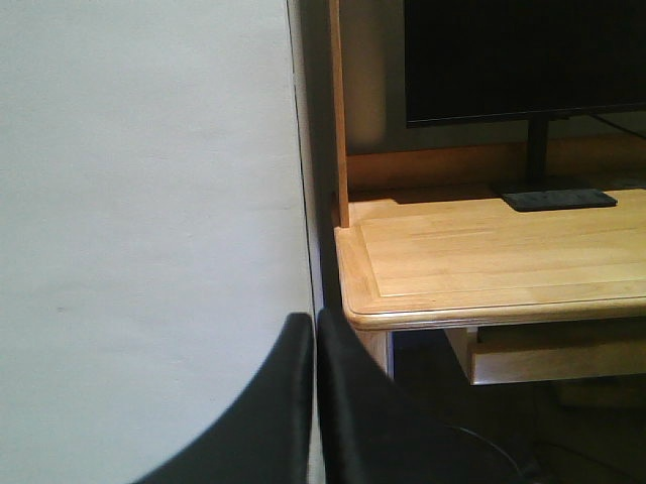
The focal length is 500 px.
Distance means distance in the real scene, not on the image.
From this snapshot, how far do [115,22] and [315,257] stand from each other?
485 mm

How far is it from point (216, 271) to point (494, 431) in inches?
37.77

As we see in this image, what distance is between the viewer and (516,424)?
55.06 inches

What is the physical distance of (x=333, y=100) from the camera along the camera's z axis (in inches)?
30.37

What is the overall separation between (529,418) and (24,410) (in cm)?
124.9

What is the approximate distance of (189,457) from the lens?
0.212ft

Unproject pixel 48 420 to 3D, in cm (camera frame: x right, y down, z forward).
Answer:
(-51.8, 39.3, 99.2)

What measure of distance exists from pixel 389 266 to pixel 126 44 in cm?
50.6

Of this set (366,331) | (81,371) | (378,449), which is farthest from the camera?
(81,371)

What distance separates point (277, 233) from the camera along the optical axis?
0.857m

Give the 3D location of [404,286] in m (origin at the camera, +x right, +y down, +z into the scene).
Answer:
(0.116, 0.084, 0.637)

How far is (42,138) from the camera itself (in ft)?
2.620

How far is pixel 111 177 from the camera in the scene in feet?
2.698

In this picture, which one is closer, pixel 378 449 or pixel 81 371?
pixel 378 449

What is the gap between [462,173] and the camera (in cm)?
104.6

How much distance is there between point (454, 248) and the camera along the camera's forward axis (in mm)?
734

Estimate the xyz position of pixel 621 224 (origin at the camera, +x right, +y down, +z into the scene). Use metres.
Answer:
(0.470, 0.005, 0.775)

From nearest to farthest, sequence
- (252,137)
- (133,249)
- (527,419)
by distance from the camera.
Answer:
(252,137) < (133,249) < (527,419)

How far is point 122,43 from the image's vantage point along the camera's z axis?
751 millimetres

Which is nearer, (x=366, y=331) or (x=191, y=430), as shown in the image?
(x=366, y=331)

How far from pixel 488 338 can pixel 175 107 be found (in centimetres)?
56.0

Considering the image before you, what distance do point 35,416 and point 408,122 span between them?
90.7 centimetres
